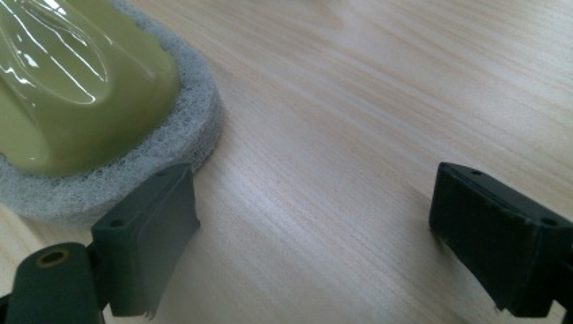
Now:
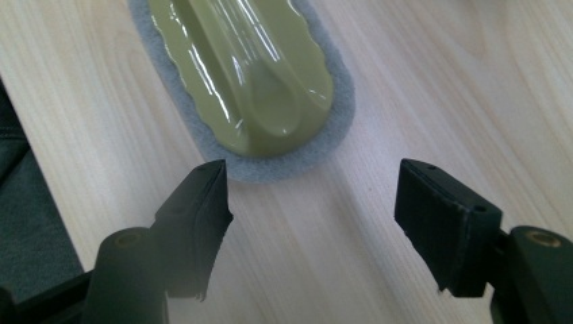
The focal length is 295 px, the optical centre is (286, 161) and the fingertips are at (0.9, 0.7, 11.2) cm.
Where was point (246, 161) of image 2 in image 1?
[66, 180]
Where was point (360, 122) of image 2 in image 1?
[238, 114]
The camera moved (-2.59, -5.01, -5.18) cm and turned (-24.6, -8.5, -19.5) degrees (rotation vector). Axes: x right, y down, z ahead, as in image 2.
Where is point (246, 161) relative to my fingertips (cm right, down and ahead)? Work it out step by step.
In image 1: (66, 180)
Lens distortion: small
Without the rotation = (66, 180) rotated by (24.6, 8.5, 19.5) degrees = (134, -17)
Parallax in y = -17 - 161 = -178 px
Pixels from centre = -17 - 161 = -178 px
Depth = (focal length × move down - pixels from centre × move ahead) / parallax = (295 × (-5.01) - (-178) × (-5.18)) / (-178) = (-1477.95 - 922.04) / (-178) = -2399.99 / (-178) = 13.5 cm
Right of the camera = (x - centre x) × depth / focal length = (246 - 286) × 13.5 / 295 = -1.8 cm
Down from the camera = (y - centre y) × depth / focal length = (161 - 161) × 13.5 / 295 = 0.0 cm
Offset = (right, down, depth) - fingertips = (-1.8, 0.0, 13.5) - (0.9, 0.7, 11.2) = (-2.7, -0.7, 2.3) cm
Between the fingers? no
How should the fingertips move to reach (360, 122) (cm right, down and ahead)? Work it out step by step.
In image 1: (238, 114)
Lens distortion: small
Without the rotation = (238, 114) rotated by (24.6, 8.5, 19.5) degrees = (323, -41)
Parallax in y = -41 - 122 = -163 px
Pixels from centre = -41 - 161 = -202 px
Depth = (focal length × move down - pixels from centre × move ahead) / parallax = (295 × (-5.01) - (-202) × (-5.18)) / (-163) = (-1477.95 - 1046.36) / (-163) = -2524.31 / (-163) = 15.5 cm
Right of the camera = (x - centre x) × depth / focal length = (360 - 286) × 15.5 / 295 = 3.9 cm
Down from the camera = (y - centre y) × depth / focal length = (122 - 161) × 15.5 / 295 = -2.0 cm
Offset = (right, down, depth) - fingertips = (3.9, -2.0, 15.5) - (0.9, 0.7, 11.2) = (3.0, -2.7, 4.3) cm
Between the fingers? no
